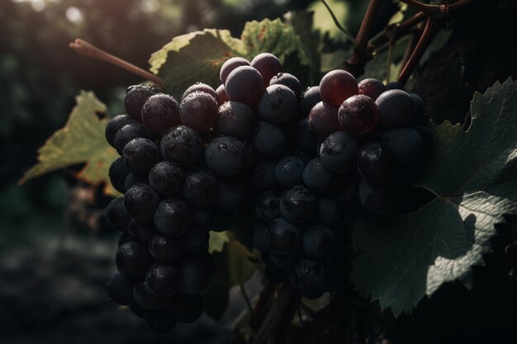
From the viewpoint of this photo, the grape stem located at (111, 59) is 39.4 centimetres away.
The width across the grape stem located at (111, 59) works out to 0.4 centimetres.
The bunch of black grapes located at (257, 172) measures 13.6 centimetres across.
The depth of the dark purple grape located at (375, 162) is 30.1 centimetres.
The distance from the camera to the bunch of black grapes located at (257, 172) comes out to 33.0 centimetres.
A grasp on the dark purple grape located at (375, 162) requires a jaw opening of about 1.7 centimetres.
